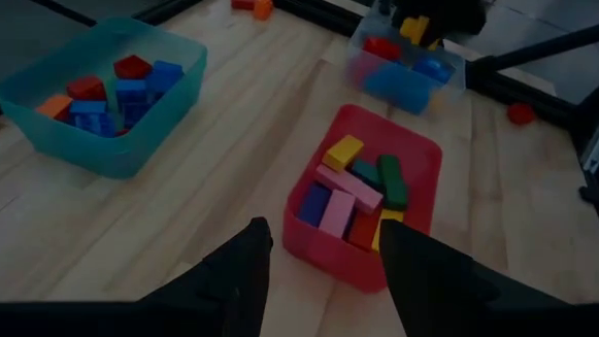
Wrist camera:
**Question:** Give the depth of point (x=492, y=198) relative to the camera. Reply in plain English.
**Answer:** Around 45.0 cm.

**Question:** Verify: point (x=119, y=182) has smaller depth from the camera than point (x=383, y=138). Reply YES or NO.
**Answer:** YES

**Question:** how far away is point (x=255, y=270) from the camera in this shot
Reply in plain English.
**Answer:** Its depth is about 8.0 cm.

**Question:** What depth would a depth sensor at the camera report for point (x=2, y=222)? Reply in plain English.
**Answer:** Estimated at 27.9 cm.

**Question:** Give the 3D distance separating point (x=476, y=158) and point (x=119, y=182). Reply in plain English.
**Answer:** They're about 47.8 cm apart.

**Question:** Would point (x=476, y=158) be more than 20 cm from the camera in this shot? Reply YES or NO.
**Answer:** YES

**Question:** Give the depth of point (x=597, y=291) relative to the camera. Reply in plain English.
**Answer:** I'd say 38.5 cm.

**Question:** What distance separates point (x=492, y=198) from point (x=2, y=222)? Reply in plain English.
**Answer:** It's about 54.2 cm.

